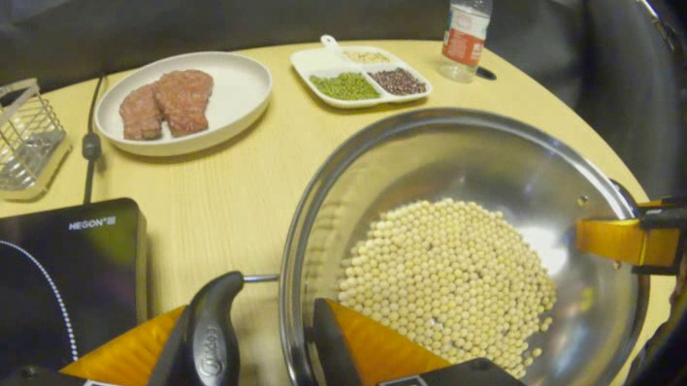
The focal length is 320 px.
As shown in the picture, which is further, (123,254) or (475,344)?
(475,344)

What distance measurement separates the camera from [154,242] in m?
0.204

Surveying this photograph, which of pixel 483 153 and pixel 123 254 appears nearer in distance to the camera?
pixel 123 254

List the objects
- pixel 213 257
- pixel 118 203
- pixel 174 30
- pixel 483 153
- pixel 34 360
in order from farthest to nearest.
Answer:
pixel 174 30 > pixel 483 153 > pixel 213 257 > pixel 118 203 > pixel 34 360

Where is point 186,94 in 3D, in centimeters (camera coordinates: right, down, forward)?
(-17.5, -13.1, 30.7)

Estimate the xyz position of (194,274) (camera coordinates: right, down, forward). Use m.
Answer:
(-0.101, 0.068, 0.194)

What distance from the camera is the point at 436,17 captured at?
52.1 cm

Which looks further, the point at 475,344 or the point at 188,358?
the point at 475,344

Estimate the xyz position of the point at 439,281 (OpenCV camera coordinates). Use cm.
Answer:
(7.0, 6.8, 20.3)

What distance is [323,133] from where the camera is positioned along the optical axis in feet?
1.035

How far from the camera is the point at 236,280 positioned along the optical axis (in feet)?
0.438

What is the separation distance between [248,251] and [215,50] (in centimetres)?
39.3

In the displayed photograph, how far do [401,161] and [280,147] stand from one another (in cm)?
13.0

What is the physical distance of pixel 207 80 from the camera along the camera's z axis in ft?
1.123

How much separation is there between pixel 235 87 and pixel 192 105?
0.231ft

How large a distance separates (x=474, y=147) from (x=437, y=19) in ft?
1.523

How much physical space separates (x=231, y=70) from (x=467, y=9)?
357 mm

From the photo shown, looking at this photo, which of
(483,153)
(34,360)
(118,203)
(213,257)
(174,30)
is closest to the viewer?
(34,360)

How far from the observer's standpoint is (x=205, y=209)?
234 millimetres

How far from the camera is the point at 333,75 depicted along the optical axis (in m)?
0.380

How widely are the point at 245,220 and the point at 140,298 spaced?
115mm

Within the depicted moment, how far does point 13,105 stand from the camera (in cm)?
14.6

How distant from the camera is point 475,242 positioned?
0.742ft
